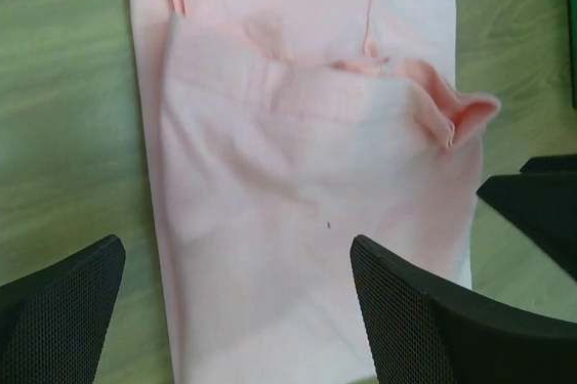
Measured against the claw, the cloth seen at (308, 124) lies right.
The along-axis distance from the fingertips to the cloth seen at (308, 124) works out to ten centimetres.
